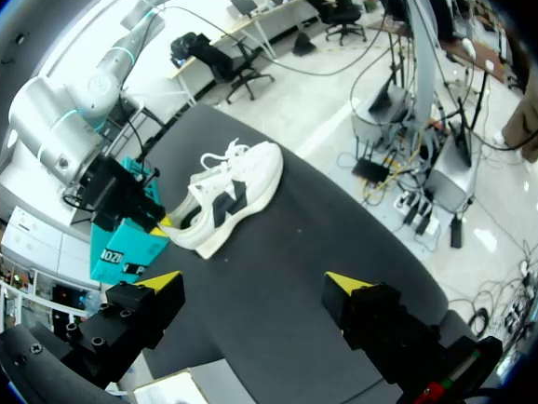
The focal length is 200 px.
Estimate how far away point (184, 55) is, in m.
2.137
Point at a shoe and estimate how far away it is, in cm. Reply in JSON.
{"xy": [230, 191], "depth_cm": 36.4}
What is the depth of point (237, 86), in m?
2.269
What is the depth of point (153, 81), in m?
2.320
